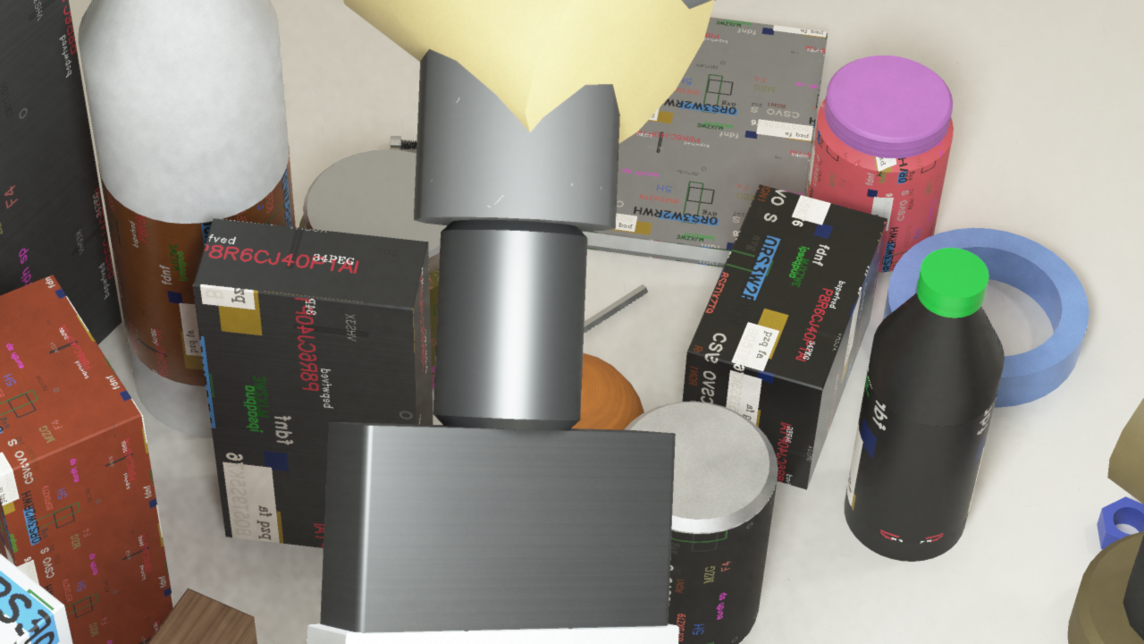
Question: depth of pixel (1030, 264) relative to the bottle @ (925, 413), how much more
Answer: about 7.3 inches

Question: Report the depth value at the jar @ (885, 147).
Answer: about 49.6 inches

Question: Estimate how far from the lens the nut @ (1119, 515) is.
Answer: about 48.1 inches

Question: What distance separates pixel (831, 453) from the camera?
Answer: about 49.3 inches

